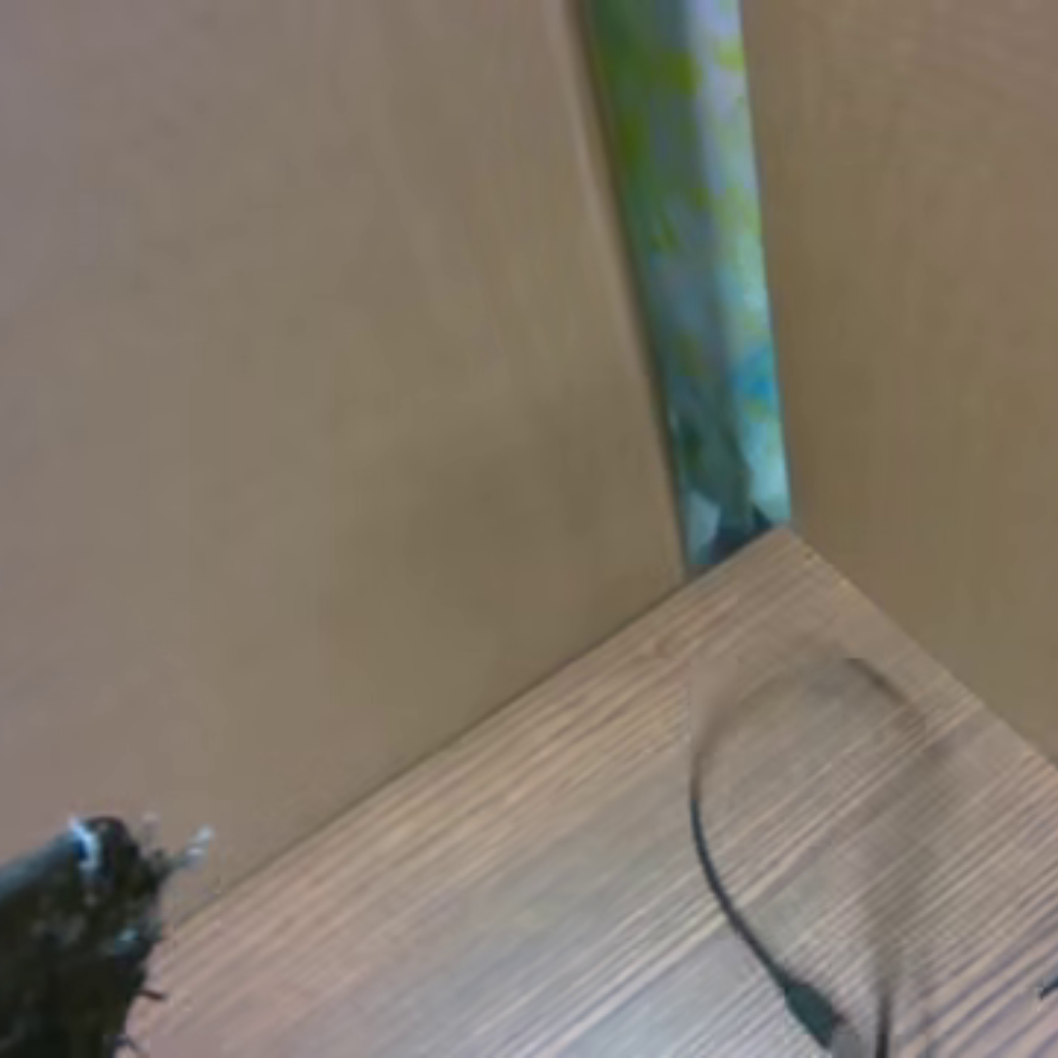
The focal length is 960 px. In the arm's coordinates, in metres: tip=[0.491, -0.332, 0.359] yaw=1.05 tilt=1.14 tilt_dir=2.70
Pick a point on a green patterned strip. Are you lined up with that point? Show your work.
Green patterned strip: pixel (689, 239)
Spot straight below the gripper: below the picture
Offset right in the picture ≈ -0.006 m
Offset up in the picture ≈ 0.333 m
Picture right, in the arm's axes = (cos(yaw), sin(yaw)) = (cos(1.05), sin(1.05)) = (0.498, 0.867)
Picture up, in the arm's axes = (-sin(yaw), cos(yaw)) = (-0.867, 0.498)
Move = offset right × picture right + offset up × picture up = -0.006 × (0.498, 0.867) + 0.333 × (-0.867, 0.498) = (-0.292, 0.161) m
New position = tip + move = (0.491, -0.332) + (-0.292, 0.161) = (0.199, -0.171) m
Length of the move = √((-0.292)² + 0.161²) = 0.333 m
Lined up (within 0.02 m)? 0.333 ≥ 0.02, so no
